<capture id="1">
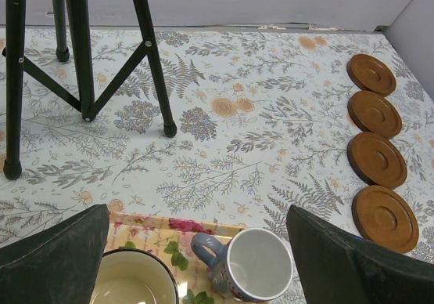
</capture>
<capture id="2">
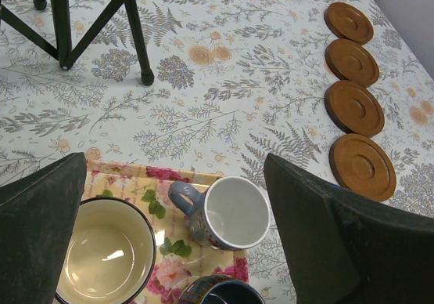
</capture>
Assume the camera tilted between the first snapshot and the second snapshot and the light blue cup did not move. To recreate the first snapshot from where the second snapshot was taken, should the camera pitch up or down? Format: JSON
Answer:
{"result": "up"}
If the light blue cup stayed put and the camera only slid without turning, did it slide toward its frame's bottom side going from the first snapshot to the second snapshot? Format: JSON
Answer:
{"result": "yes"}
